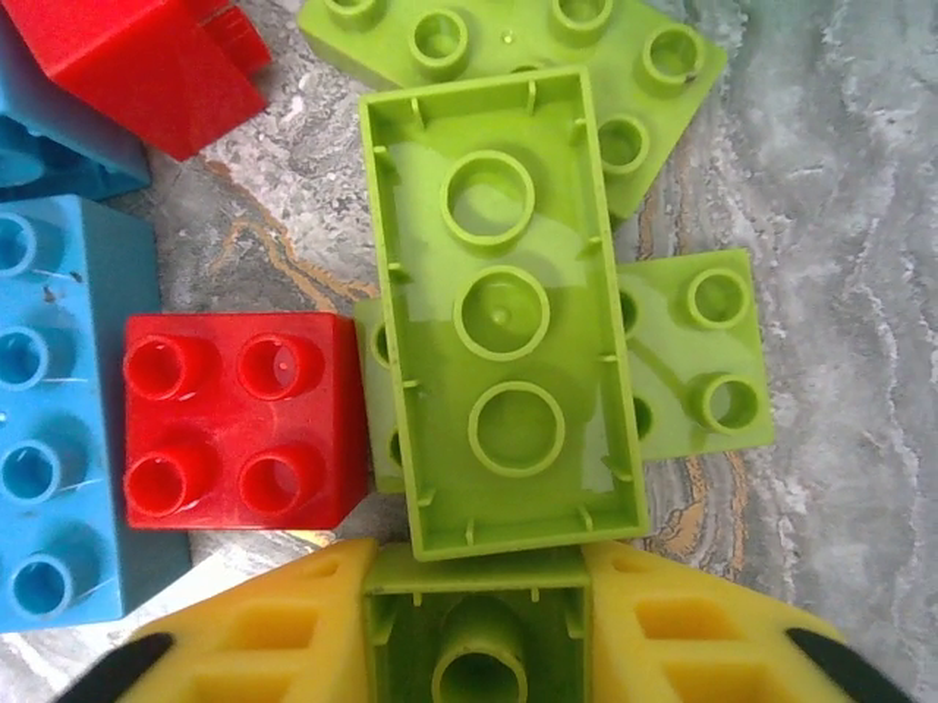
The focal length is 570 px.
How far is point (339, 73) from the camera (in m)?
0.10
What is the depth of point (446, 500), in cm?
8.3
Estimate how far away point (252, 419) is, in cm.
8.3
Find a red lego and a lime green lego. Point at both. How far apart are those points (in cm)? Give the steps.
Red lego: at (249, 435), depth ≈ 8.3 cm
Lime green lego: at (655, 69), depth ≈ 8.5 cm
Gap in the image plane ≈ 8.1 cm
Depth gap = 8.5 - 8.3 = 0.2 cm
Distance = √(gap in the image plane² + depth gap²) = √(8.1² + 0.2²) = 8.1 cm
